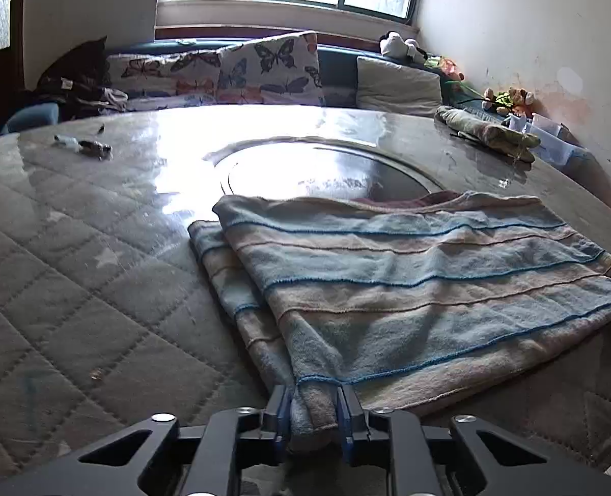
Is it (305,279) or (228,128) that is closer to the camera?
(305,279)

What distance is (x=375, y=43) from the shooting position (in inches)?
94.84

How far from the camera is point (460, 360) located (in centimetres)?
18.9

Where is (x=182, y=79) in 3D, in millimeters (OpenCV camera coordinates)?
(-613, -868, 1700)

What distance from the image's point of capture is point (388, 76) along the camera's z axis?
2096 mm

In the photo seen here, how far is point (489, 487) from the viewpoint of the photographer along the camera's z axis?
2.12 inches

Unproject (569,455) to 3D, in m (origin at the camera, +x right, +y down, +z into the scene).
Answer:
(0.154, 0.113, 0.154)

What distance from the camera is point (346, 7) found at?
2.633 meters

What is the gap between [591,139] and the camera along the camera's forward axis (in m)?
1.573

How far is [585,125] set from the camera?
1.591m

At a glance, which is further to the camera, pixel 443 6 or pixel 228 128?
pixel 443 6

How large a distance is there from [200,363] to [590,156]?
221.3cm

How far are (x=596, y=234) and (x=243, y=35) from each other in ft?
7.597

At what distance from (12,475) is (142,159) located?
1.181ft

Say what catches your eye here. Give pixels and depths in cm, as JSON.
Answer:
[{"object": "quilted bench", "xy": [54, 271], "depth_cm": 22.8}, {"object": "striped garment", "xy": [411, 291], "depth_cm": 23.4}]

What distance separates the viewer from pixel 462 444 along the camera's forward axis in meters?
0.074

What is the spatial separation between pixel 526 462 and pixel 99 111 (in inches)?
64.82
